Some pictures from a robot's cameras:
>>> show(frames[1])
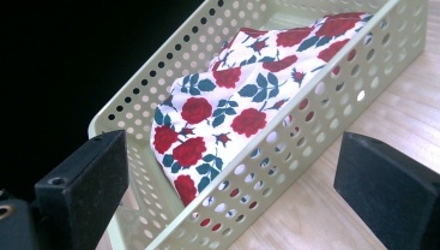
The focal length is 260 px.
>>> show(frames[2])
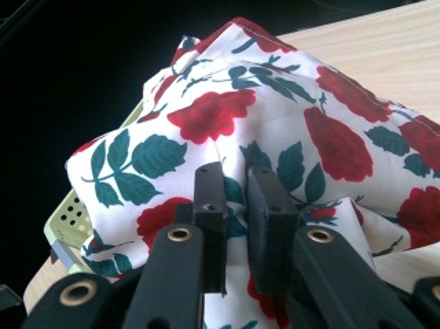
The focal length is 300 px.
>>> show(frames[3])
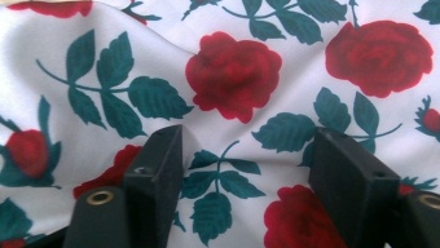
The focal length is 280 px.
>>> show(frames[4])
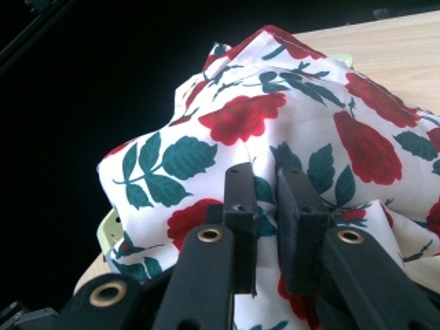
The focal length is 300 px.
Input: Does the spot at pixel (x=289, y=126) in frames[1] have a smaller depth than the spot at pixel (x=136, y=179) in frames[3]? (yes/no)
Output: No.
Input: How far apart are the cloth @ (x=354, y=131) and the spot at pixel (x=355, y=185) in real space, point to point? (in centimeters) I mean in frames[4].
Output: 2.3
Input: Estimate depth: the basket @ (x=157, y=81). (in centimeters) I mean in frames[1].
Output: 32.8
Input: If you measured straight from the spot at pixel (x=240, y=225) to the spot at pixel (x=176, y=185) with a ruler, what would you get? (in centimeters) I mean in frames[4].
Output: 3.5
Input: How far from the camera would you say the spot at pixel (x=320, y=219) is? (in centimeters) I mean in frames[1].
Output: 20.0
